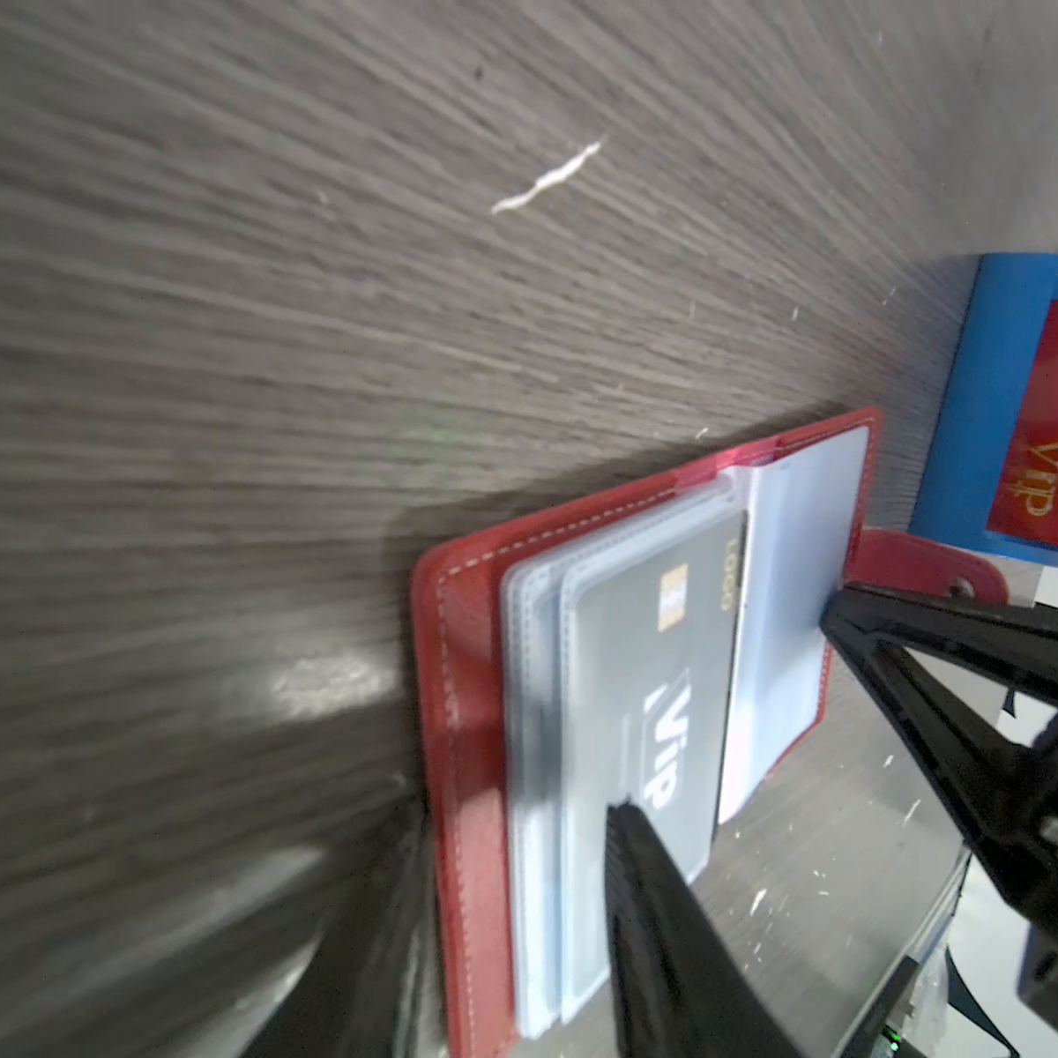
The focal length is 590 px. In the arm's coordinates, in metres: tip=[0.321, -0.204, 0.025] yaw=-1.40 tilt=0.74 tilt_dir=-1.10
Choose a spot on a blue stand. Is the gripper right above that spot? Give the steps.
Blue stand: pixel (1023, 280)
Where the gripper would land: (498, 849)
Offset right in the picture: about 0.243 m
Offset up in the picture: about 0.092 m
Picture right, in the arm's axes = (cos(yaw), sin(yaw)) = (cos(-1.40), sin(-1.40)) = (0.170, -0.985)
Picture up, in the arm's axes = (-sin(yaw), cos(yaw)) = (0.985, 0.170)
Move = offset right * picture right + offset up * picture up = 0.243 * (0.170, -0.985) + 0.092 * (0.985, 0.170) = (0.132, -0.224) m
New position = tip + move = (0.321, -0.204) + (0.132, -0.224) = (0.453, -0.428) m
Distance to move = sqrt(0.132^2 + (-0.224)^2) = 0.260 m
Lined up (within 0.02 m)? 0.260 >= 0.02, so no
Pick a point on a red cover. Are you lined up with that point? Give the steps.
Red cover: pixel (452, 589)
Where the gripper would land: (498, 849)
Offset right in the picture: about -0.006 m
Offset up in the picture: about 0.043 m
Picture right, in the arm's axes = (cos(yaw), sin(yaw)) = (cos(-1.40), sin(-1.40)) = (0.170, -0.985)
Picture up, in the arm's axes = (-sin(yaw), cos(yaw)) = (0.985, 0.170)
Move = offset right * picture right + offset up * picture up = -0.006 * (0.170, -0.985) + 0.043 * (0.985, 0.170) = (0.041, 0.013) m
New position = tip + move = (0.321, -0.204) + (0.041, 0.013) = (0.362, -0.191) m
Distance to move = sqrt(0.041^2 + 0.013^2) = 0.043 m
Lined up (within 0.02 m)? 0.043 >= 0.02, so no
